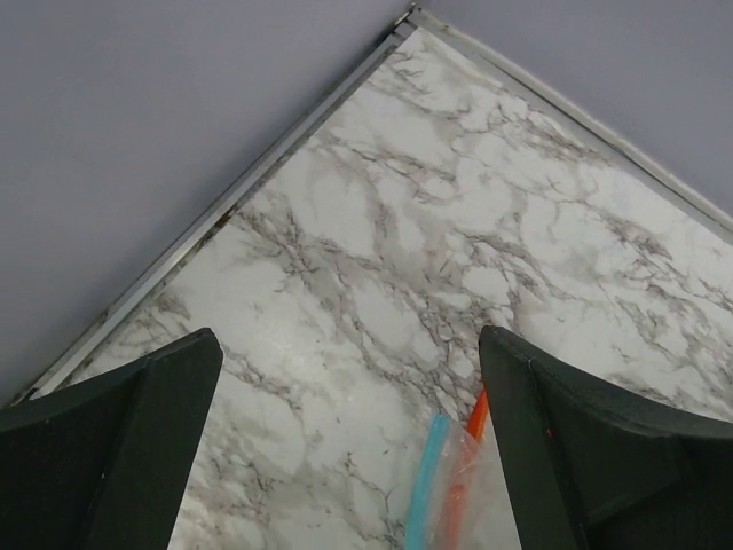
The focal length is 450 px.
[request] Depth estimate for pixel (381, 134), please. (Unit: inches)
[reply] Depth: 21.2 inches.
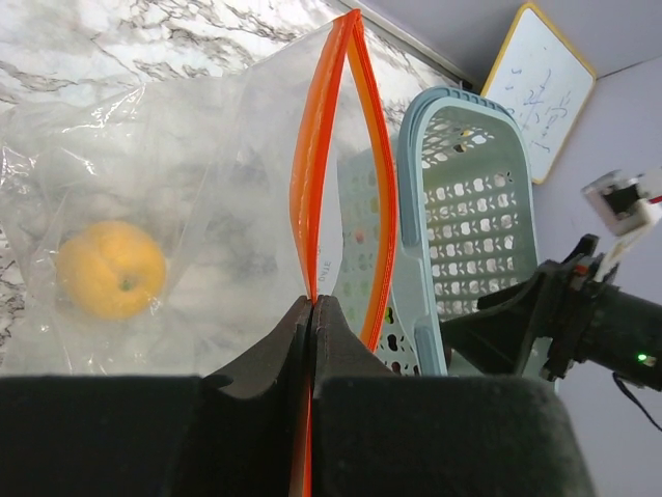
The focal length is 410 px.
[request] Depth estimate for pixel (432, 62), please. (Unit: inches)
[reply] Depth: 24.9 inches.
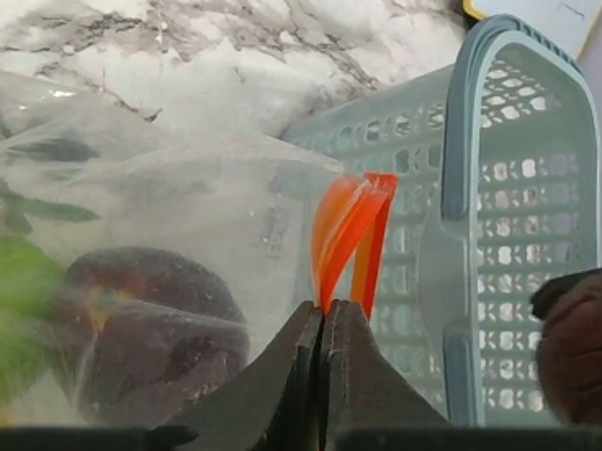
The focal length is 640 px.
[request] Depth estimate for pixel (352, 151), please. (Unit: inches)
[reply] Depth: 15.3 inches.
